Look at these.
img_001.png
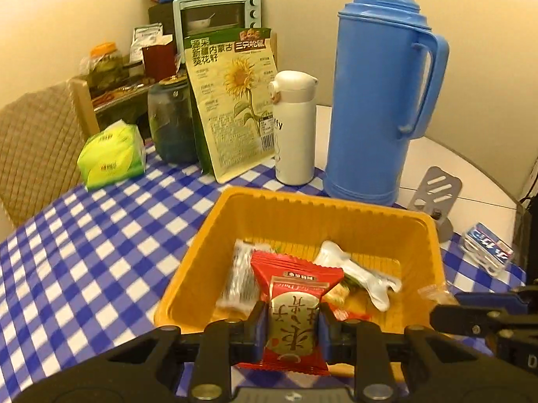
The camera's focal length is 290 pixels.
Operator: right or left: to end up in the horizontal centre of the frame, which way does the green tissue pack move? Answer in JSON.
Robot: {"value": "right"}
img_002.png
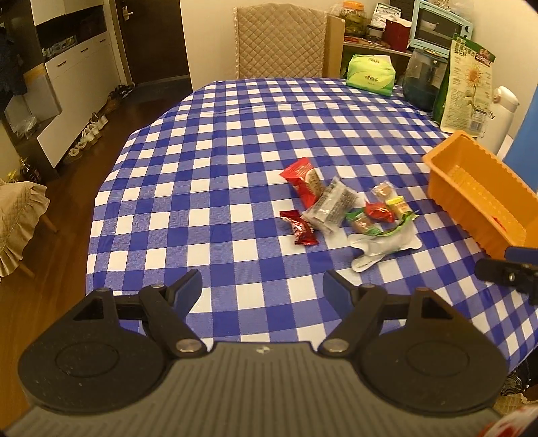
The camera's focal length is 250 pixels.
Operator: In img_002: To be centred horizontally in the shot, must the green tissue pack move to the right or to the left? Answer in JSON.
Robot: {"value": "left"}
